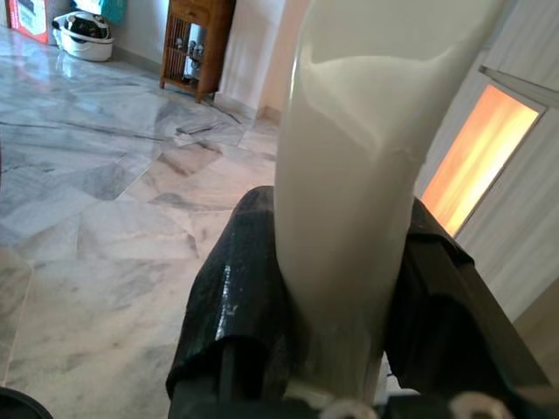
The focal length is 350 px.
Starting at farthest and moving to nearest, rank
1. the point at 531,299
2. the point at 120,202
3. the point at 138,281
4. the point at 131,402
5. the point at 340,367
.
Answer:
the point at 120,202 → the point at 138,281 → the point at 131,402 → the point at 531,299 → the point at 340,367

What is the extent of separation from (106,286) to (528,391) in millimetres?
1078

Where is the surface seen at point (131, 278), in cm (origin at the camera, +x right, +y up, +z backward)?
(-43.7, -21.8, -103.6)

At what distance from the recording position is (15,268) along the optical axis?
37.47 inches

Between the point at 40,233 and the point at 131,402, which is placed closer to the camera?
the point at 131,402

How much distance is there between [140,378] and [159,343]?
0.092m

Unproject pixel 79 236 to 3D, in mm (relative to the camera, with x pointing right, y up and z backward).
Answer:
(-634, -105, -1110)

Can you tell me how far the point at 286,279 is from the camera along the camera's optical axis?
68 millimetres

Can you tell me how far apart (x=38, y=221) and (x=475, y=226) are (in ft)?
4.149

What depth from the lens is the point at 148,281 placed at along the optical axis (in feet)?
3.431

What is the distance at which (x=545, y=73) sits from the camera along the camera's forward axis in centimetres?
90.6

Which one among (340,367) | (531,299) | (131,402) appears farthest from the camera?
(131,402)

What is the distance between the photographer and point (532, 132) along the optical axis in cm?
81.7

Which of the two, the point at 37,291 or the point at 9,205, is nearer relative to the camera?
the point at 37,291

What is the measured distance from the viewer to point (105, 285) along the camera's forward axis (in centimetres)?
98.7

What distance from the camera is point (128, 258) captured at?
109.4 centimetres

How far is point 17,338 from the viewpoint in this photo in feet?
2.710

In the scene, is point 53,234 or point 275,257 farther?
point 53,234

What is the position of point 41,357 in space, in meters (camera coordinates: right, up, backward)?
(-0.548, -0.353, -0.810)

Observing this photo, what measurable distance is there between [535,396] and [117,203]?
1.384 m

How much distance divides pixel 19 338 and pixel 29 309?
73mm

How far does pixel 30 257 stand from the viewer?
3.264 feet

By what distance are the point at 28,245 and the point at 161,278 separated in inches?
15.33
